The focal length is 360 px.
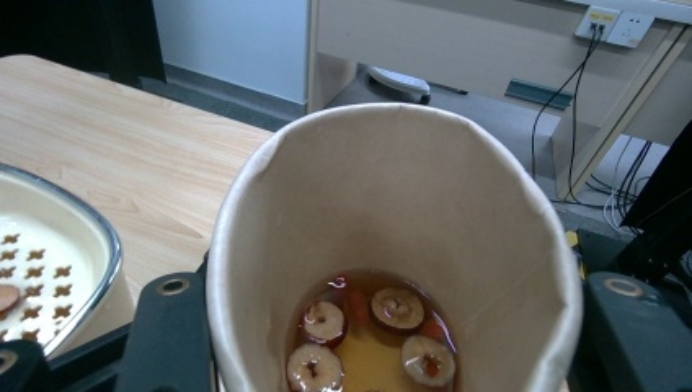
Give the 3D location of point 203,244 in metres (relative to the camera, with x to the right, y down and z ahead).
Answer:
(-0.124, 0.043, 0.310)

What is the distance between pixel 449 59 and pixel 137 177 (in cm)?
119.7

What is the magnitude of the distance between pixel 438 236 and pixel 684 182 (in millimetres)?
1196

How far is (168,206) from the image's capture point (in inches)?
13.41

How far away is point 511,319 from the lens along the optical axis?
8.2 cm

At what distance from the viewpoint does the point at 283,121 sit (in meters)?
1.62

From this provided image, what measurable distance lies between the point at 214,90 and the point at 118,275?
1.77 m

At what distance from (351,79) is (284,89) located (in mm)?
518

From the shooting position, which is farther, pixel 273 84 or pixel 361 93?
pixel 361 93

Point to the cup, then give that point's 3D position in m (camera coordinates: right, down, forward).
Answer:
[392, 245], at (0.018, 0.020, 0.138)

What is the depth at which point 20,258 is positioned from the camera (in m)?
0.16

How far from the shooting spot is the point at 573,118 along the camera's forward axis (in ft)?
4.05

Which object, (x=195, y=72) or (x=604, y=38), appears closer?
(x=604, y=38)

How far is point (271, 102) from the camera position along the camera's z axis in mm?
1648

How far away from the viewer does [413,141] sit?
4.18 inches

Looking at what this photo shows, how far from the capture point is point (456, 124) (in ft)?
0.31

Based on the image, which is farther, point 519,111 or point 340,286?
point 519,111

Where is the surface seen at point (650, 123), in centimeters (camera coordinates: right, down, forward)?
(101.1, -23.9, 116.6)
